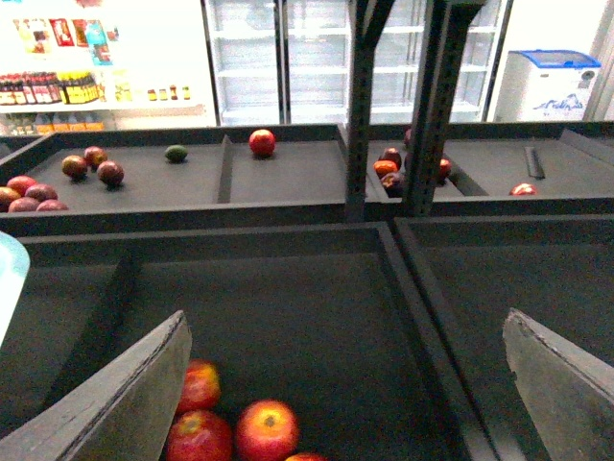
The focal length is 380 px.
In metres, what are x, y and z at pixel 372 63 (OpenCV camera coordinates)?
(0.135, -0.354, 0.785)

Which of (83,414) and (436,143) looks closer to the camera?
(83,414)

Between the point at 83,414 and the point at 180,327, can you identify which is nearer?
the point at 83,414

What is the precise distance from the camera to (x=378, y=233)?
85.1cm

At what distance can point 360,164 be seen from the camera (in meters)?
0.883

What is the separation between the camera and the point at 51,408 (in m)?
0.067

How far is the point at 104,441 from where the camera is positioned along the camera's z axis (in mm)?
66

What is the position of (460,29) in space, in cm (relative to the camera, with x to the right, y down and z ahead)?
(28.4, -38.1, 70.0)

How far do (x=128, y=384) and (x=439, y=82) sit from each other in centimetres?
79.7

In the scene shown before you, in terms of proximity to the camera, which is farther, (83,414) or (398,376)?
(398,376)

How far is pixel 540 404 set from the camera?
85mm

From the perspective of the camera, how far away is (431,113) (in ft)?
2.524

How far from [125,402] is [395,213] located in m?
0.925

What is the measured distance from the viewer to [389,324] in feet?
2.329

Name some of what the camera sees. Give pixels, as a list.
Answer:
- avocado (176, 154)
- tray (144, 187)

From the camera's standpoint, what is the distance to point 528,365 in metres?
0.089
